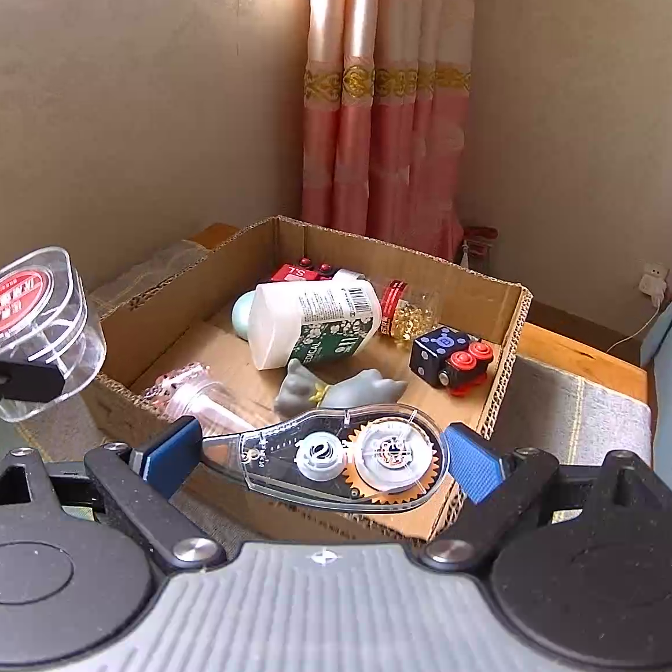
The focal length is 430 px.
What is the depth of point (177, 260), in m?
0.476
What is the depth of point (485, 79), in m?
1.013
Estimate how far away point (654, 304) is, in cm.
103.4
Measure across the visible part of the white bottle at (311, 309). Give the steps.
Actual size ≈ 5.9 cm
Edge pixels: (308, 281), (319, 361)
Size in pixels = sqrt((319 - 308)^2 + (361 - 281)^2) = 81 px
